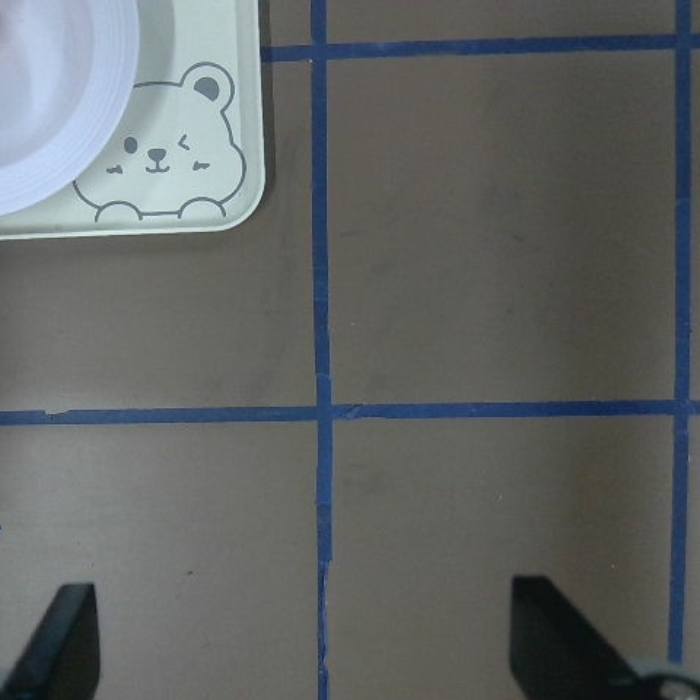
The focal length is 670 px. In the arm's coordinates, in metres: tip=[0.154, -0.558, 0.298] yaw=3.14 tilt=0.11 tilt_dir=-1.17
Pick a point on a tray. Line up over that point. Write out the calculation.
Tray: pixel (219, 204)
Spot straight below the gripper: (288, 438)
Error right in the picture: about -0.044 m
Error up in the picture: about 0.158 m
Picture right, in the arm's axes = (cos(yaw), sin(yaw)) = (cos(3.14), sin(3.14)) = (-1.000, 0.002)
Picture up, in the arm's axes = (-sin(yaw), cos(yaw)) = (-0.002, -1.000)
Move = error right * picture right + error up * picture up = -0.044 * (-1.000, 0.002) + 0.158 * (-0.002, -1.000) = (0.044, -0.158) m
Target = tip + move = (0.154, -0.558) + (0.044, -0.158) = (0.198, -0.716) m
Length of the move = sqrt(0.044^2 + (-0.158)^2) = 0.164 m
Already lined up (within 0.02 m)? 0.164 >= 0.02, so no
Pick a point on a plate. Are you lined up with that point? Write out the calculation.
Plate: pixel (59, 146)
Spot straight below the gripper: (288, 438)
Error right in the picture: about -0.150 m
Error up in the picture: about 0.199 m
Picture right, in the arm's axes = (cos(yaw), sin(yaw)) = (cos(3.14), sin(3.14)) = (-1.000, 0.002)
Picture up, in the arm's axes = (-sin(yaw), cos(yaw)) = (-0.002, -1.000)
Move = error right * picture right + error up * picture up = -0.150 * (-1.000, 0.002) + 0.199 * (-0.002, -1.000) = (0.150, -0.199) m
Target = tip + move = (0.154, -0.558) + (0.150, -0.199) = (0.304, -0.757) m
Length of the move = sqrt(0.150^2 + (-0.199)^2) = 0.249 m
Lined up (within 0.02 m)? 0.249 >= 0.02, so no
